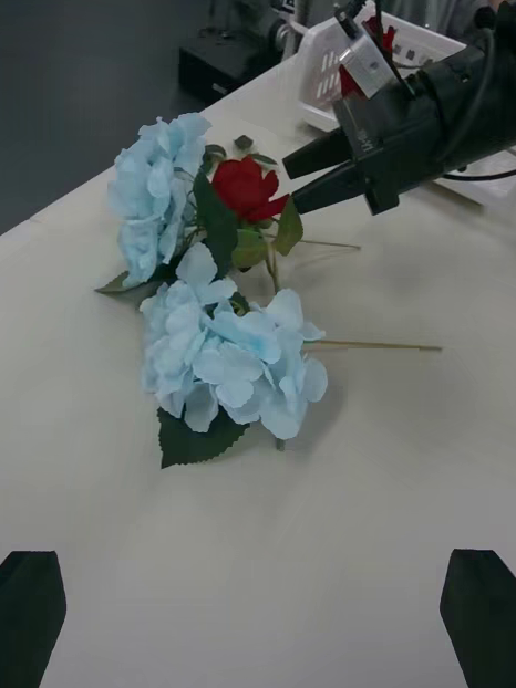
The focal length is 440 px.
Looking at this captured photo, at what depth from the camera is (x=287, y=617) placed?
279 millimetres

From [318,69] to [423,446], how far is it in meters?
0.581

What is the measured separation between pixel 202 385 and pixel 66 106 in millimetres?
2129

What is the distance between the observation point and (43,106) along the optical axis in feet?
6.260

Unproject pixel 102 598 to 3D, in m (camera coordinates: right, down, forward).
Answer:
(-0.097, 0.160, 0.267)

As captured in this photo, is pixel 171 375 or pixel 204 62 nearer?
pixel 171 375

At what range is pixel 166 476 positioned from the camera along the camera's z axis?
1.049 feet

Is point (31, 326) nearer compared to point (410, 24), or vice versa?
point (31, 326)

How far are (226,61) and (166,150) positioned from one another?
2.183m

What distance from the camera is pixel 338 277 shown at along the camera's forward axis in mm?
481

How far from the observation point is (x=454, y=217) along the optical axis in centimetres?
59.5

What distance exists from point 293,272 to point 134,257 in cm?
18.1

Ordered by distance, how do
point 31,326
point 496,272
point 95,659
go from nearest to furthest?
point 95,659, point 31,326, point 496,272

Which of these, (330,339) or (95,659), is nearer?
(95,659)

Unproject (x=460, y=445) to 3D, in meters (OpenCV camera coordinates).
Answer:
(0.178, 0.089, 0.380)

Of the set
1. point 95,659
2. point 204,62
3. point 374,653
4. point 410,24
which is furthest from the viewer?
point 204,62

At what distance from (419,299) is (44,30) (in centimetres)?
278.1

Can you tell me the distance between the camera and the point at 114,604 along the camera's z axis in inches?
10.52

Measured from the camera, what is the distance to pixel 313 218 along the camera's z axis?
0.537 metres

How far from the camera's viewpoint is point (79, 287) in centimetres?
40.9

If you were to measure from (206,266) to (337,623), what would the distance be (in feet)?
0.870

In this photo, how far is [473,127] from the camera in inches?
13.00

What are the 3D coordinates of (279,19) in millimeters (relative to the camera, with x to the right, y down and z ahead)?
(102, -1542, 2046)
